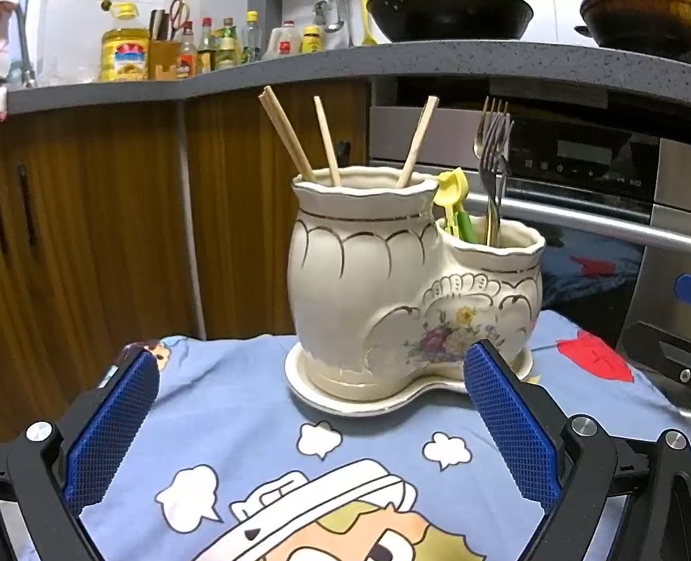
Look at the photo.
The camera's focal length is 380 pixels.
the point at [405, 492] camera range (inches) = 7.5
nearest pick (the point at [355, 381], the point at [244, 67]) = point at [355, 381]
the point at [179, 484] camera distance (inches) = 7.0
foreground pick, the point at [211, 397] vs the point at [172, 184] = point at [211, 397]
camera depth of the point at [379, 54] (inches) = 16.9
